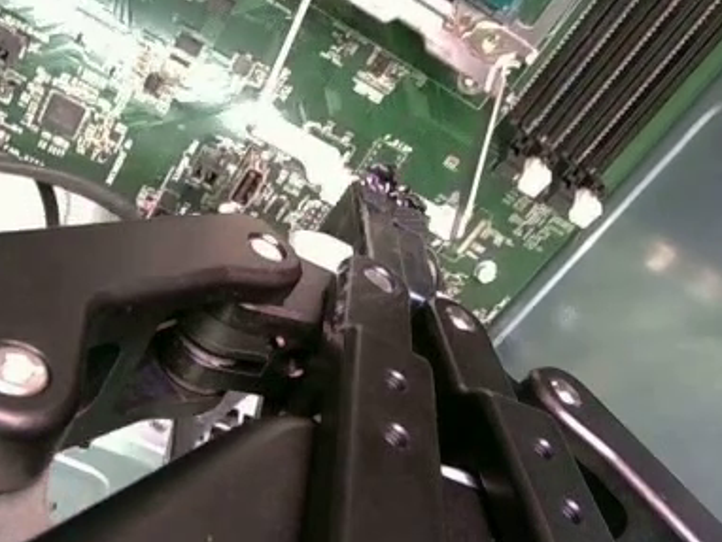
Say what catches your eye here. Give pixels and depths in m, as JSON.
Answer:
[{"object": "cpu cover", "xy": [445, 8], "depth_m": 0.208}]

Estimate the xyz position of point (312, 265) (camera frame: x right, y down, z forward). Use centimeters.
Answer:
(-0.9, -0.1, 13.2)

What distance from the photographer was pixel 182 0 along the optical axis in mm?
208

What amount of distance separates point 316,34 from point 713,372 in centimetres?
13.9

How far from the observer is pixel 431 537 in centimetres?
7.2

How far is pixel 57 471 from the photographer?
0.628 ft

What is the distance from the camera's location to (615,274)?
0.772 ft

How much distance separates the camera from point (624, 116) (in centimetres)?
23.3

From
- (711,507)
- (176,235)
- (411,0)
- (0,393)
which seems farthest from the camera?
(411,0)

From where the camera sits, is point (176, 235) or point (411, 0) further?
point (411, 0)

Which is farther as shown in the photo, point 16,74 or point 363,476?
point 16,74

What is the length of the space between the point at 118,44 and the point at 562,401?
164 millimetres

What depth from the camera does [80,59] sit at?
21.5cm

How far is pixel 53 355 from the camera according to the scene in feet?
0.24

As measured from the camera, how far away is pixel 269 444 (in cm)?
8.3

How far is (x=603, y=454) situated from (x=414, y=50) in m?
0.14

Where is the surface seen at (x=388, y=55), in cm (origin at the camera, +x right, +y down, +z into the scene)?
(0.8, -6.4, 22.1)

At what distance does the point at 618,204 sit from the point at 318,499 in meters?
0.20
